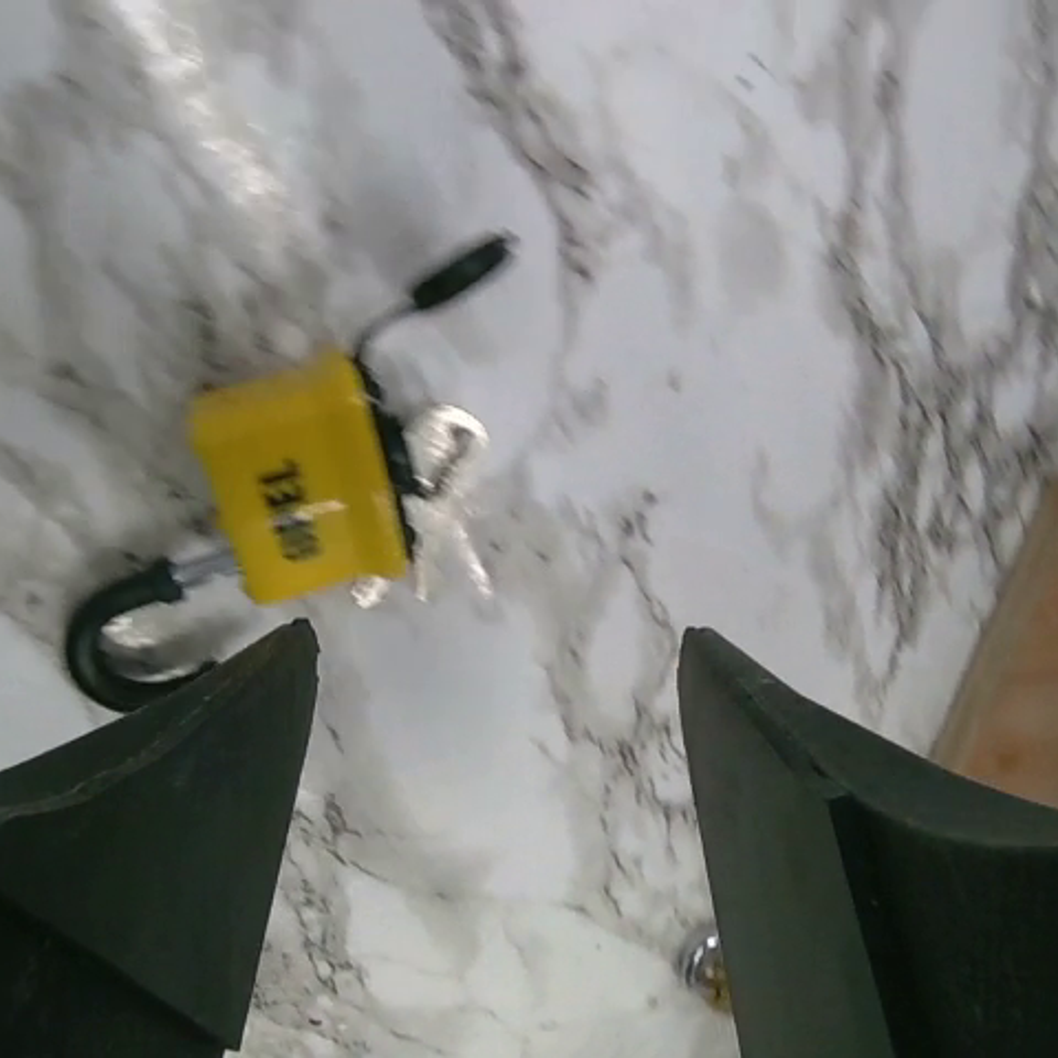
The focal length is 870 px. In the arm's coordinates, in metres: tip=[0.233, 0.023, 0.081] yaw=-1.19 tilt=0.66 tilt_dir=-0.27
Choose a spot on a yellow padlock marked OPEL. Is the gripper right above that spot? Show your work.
Yellow padlock marked OPEL: pixel (300, 446)
Spot straight below the gripper: (417, 560)
Gap right in the image: about -0.022 m
Gap up in the image: about 0.027 m
Image right, in the arm's axes = (cos(yaw), sin(yaw)) = (cos(-1.19), sin(-1.19)) = (0.372, -0.928)
Image up, in the arm's axes = (-sin(yaw), cos(yaw)) = (0.928, 0.372)
Move = gap right * image right + gap up * image up = -0.022 * (0.372, -0.928) + 0.027 * (0.928, 0.372) = (0.017, 0.030) m
New position = tip + move = (0.233, 0.023) + (0.017, 0.030) = (0.250, 0.053) m
Distance to move = sqrt(0.017^2 + 0.030^2) = 0.034 m
Lined up (within 0.02 m)? 0.034 >= 0.02, so no
